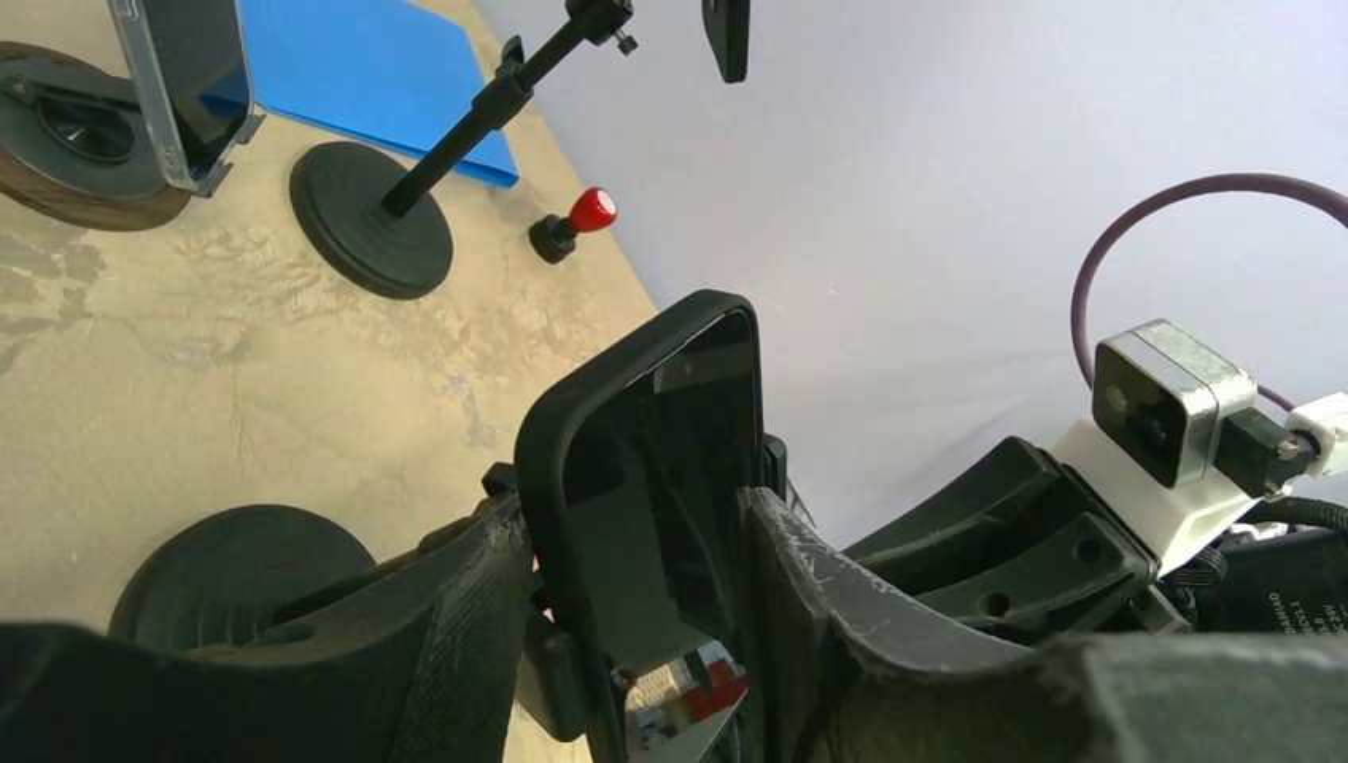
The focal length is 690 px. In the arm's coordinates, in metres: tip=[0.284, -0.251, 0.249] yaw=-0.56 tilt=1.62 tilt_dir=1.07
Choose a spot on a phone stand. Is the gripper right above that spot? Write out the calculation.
Phone stand: pixel (367, 210)
Going straight down, the gripper lands at: (626, 514)
Offset right in the image: about -0.044 m
Offset up in the image: about 0.300 m
Image right, in the arm's axes = (cos(yaw), sin(yaw)) = (cos(-0.56), sin(-0.56)) = (0.847, -0.531)
Image up, in the arm's axes = (-sin(yaw), cos(yaw)) = (0.531, 0.847)
Move = offset right * image right + offset up * image up = -0.044 * (0.847, -0.531) + 0.300 * (0.531, 0.847) = (0.122, 0.277) m
Target = tip + move = (0.284, -0.251) + (0.122, 0.277) = (0.406, 0.026) m
Length of the move = sqrt(0.122^2 + 0.277^2) = 0.303 m
Lined up (within 0.02 m)? 0.303 >= 0.02, so no
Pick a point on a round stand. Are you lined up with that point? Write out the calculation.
Round stand: pixel (390, 253)
Going straight down, the gripper lands at: (626, 514)
Offset right in the image: about -0.020 m
Offset up in the image: about 0.282 m
Image right, in the arm's axes = (cos(yaw), sin(yaw)) = (cos(-0.56), sin(-0.56)) = (0.847, -0.531)
Image up, in the arm's axes = (-sin(yaw), cos(yaw)) = (0.531, 0.847)
Move = offset right * image right + offset up * image up = -0.020 * (0.847, -0.531) + 0.282 * (0.531, 0.847) = (0.133, 0.249) m
Target = tip + move = (0.284, -0.251) + (0.133, 0.249) = (0.417, -0.002) m
Length of the move = sqrt(0.133^2 + 0.249^2) = 0.282 m
Lined up (within 0.02 m)? 0.282 >= 0.02, so no
